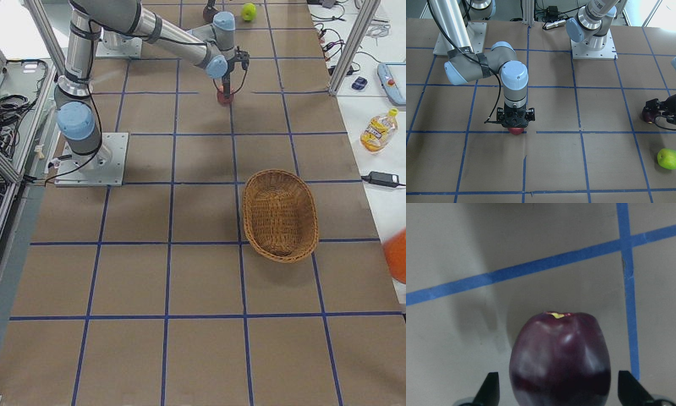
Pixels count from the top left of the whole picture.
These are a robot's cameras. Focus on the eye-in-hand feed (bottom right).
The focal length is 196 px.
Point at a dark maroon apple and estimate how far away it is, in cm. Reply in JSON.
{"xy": [560, 355], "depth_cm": 13.9}
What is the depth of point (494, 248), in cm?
15.5
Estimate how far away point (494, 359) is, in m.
0.186
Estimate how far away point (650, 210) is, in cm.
16.6
